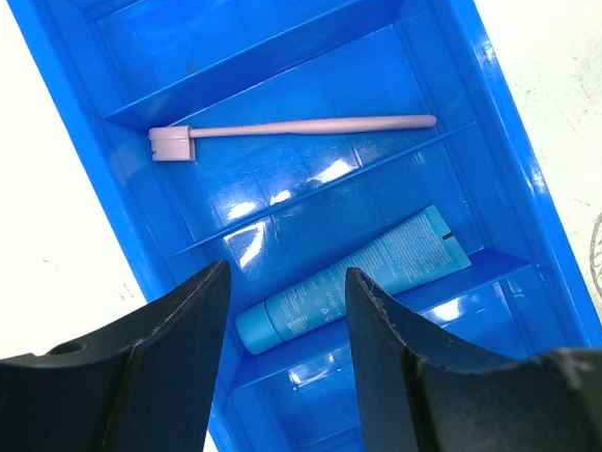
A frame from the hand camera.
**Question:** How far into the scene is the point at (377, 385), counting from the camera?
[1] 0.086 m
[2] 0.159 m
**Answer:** [1] 0.086 m

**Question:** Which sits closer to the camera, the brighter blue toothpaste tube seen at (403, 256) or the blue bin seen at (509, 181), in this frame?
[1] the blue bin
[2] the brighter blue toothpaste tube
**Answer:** [1] the blue bin

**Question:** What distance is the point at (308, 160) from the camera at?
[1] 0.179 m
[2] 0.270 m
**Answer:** [2] 0.270 m

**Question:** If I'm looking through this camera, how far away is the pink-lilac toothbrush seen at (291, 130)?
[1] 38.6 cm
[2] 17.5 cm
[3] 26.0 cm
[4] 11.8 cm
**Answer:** [3] 26.0 cm

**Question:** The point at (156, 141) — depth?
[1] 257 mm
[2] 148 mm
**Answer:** [1] 257 mm

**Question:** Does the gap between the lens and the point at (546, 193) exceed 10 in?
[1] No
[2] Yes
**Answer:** [1] No

